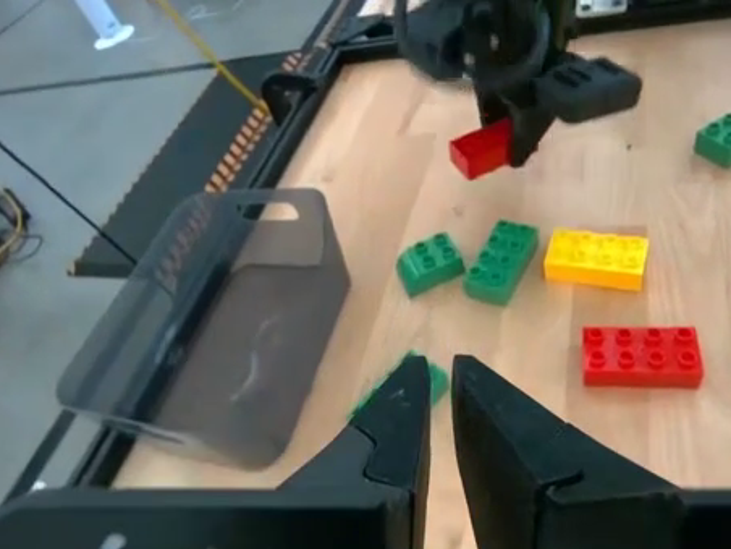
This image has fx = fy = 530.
Operator: how much to nudge the hand left or right for the yellow brick near (594,258)
(Unit: cm) Round it. Number only. Positive means right.
Robot: +13
Operator: Ignoring left-right and up-down, how far ahead of the fingers along the gripper's axis is the yellow brick near (594,258)? (Unit: cm) Round it. Number only.
Robot: 25
